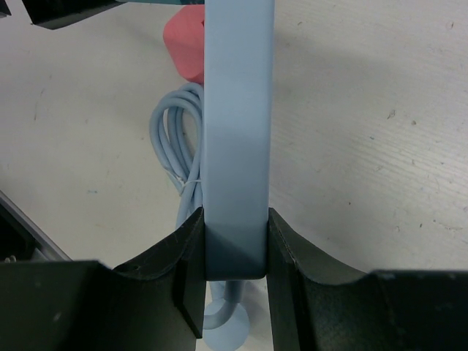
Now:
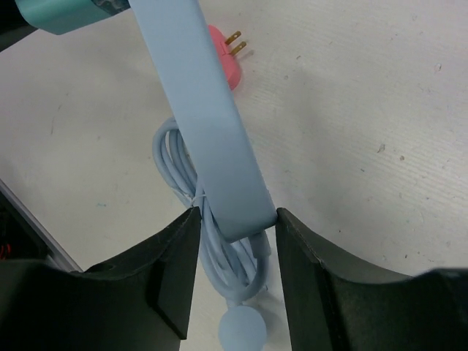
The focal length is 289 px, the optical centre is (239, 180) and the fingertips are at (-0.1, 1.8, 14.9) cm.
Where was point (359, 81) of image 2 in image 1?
[365, 45]
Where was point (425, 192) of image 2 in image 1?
[440, 157]
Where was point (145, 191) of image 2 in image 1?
[139, 174]
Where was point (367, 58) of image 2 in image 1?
[373, 20]
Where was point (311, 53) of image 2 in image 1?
[314, 17]
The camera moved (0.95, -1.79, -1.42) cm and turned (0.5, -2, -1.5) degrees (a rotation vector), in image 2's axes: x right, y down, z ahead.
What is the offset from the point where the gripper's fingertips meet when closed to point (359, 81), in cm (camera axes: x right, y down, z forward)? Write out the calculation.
Match in image 1: (365, 45)
Lens distortion: small
Corrected for the turn = (365, 45) rotated by (-0.5, 2, 1.5) degrees = (380, 49)
Disparity in y = 49 - 81 = -32 px
Pixels from centre = 49 - 180 = -131 px
Depth = (focal length · move down - pixels from centre · move ahead) / disparity = (289 · (-1.79) - (-131) · (-1.42)) / (-32) = (-517.31 - 186.02) / (-32) = -703.33 / (-32) = 22.0 cm
Right of the camera = (x - centre x) · depth / focal length = (359 - 239) · 22.0 / 289 = 9.1 cm
Down from the camera = (y - centre y) · depth / focal length = (81 - 180) · 22.0 / 289 = -7.5 cm
From the fingertips = (right, down, depth) - fingertips = (9.1, -7.5, 22.0) - (-0.1, 1.8, 14.9) = (9.2, -9.3, 7.1) cm
Between the fingers? no
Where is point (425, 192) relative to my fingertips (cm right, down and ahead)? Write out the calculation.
Match in image 1: (440, 157)
Lens distortion: small
Corrected for the turn = (440, 157) rotated by (-0.5, 2, 1.5) degrees = (456, 165)
Disparity in x = 456 - 425 = 31 px
Pixels from centre = 456 - 239 = 217 px
Depth = (focal length · move right - pixels from centre · move ahead) / disparity = (289 · 0.95 - 217 · (-1.42)) / 31 = (274.55 - (-308.14)) / 31 = 582.69 / 31 = 18.8 cm
Right of the camera ≈ 12.3 cm
Down from the camera ≈ 0.8 cm
From the fingertips = (right, down, depth) - fingertips = (12.3, 0.8, 18.8) - (-0.1, 1.8, 14.9) = (12.4, -1.0, 3.9) cm
Between the fingers? no
